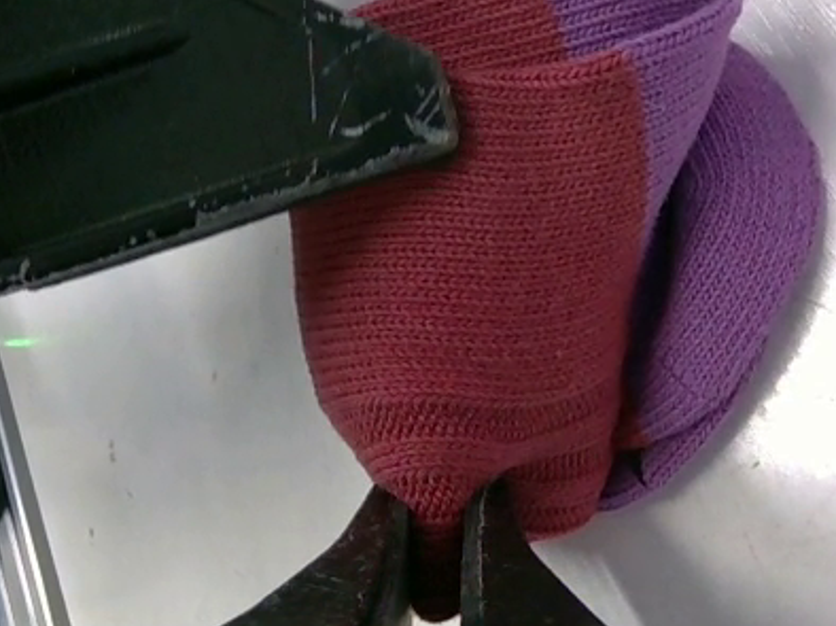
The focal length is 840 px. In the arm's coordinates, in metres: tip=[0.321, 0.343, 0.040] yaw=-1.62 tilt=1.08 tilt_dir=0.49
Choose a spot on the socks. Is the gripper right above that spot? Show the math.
Socks: at (501, 306)
Going straight down, the gripper lands at: (541, 477)
Error right in the image ≈ 0.029 m, ignoring height (the point only appears left of the landing spot because of the viewpoint)
Error up in the image ≈ 0.029 m
Image right, in the arm's axes = (cos(yaw), sin(yaw)) = (cos(-1.62), sin(-1.62)) = (-0.049, -0.999)
Image up, in the arm's axes = (-sin(yaw), cos(yaw)) = (0.999, -0.049)
Move = error right × image right + error up × image up = 0.029 × (-0.049, -0.999) + 0.029 × (0.999, -0.049) = (0.028, -0.030) m
New position = tip + move = (0.321, 0.343) + (0.028, -0.030) = (0.349, 0.313) m
Length of the move = √(0.028² + (-0.030)²) = 0.041 m
Lined up (within 0.02 m)? 0.041 ≥ 0.02, so no
